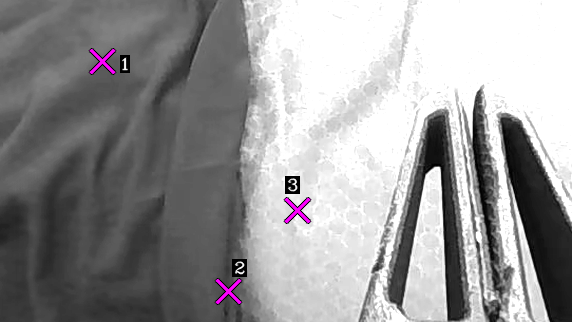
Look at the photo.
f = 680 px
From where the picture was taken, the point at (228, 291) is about 30cm away.
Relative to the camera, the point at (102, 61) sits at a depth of 29cm.
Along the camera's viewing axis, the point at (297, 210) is 29cm out.
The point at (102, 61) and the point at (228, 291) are 11cm apart.
